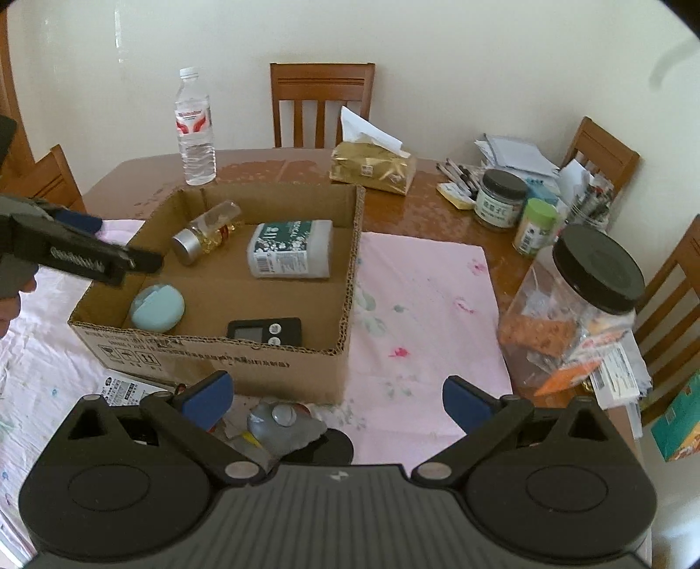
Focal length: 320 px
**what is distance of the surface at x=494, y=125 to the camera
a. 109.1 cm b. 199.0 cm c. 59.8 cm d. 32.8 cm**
a

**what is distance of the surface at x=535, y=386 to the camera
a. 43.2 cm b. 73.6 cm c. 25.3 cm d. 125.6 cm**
c

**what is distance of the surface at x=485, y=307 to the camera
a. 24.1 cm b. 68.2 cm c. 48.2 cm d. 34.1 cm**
d

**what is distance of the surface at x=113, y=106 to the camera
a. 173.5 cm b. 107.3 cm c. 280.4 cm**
b

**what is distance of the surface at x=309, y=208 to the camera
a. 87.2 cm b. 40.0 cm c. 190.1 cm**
b

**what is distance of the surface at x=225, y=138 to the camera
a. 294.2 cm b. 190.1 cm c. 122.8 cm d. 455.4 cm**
c

